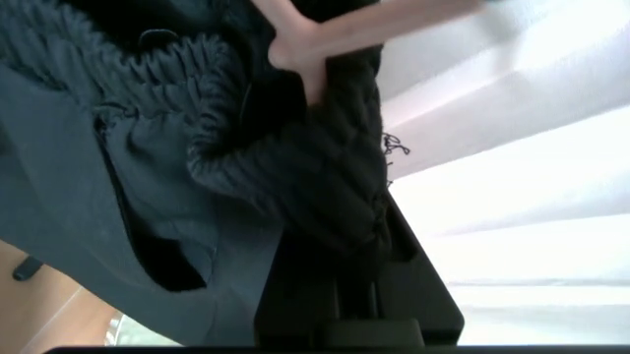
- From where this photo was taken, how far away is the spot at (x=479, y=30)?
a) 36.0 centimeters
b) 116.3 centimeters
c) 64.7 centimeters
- a) 36.0 centimeters
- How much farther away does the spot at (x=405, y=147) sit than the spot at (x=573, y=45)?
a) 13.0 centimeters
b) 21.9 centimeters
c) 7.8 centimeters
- b) 21.9 centimeters
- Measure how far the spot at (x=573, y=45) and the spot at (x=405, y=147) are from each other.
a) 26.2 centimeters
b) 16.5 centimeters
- a) 26.2 centimeters
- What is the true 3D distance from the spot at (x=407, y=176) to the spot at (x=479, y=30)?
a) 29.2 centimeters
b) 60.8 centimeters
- a) 29.2 centimeters
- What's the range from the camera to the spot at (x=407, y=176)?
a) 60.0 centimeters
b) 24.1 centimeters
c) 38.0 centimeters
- a) 60.0 centimeters
